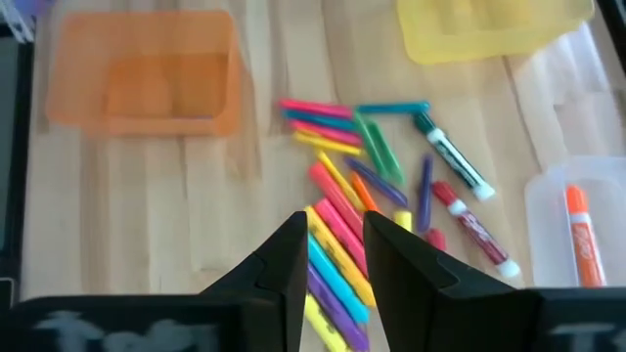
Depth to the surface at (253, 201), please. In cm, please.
35.6
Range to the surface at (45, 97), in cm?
38.9
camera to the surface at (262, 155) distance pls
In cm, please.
36.7
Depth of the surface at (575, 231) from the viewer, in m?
0.329
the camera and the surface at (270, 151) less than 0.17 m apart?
No.
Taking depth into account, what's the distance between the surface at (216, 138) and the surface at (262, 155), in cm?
5.9
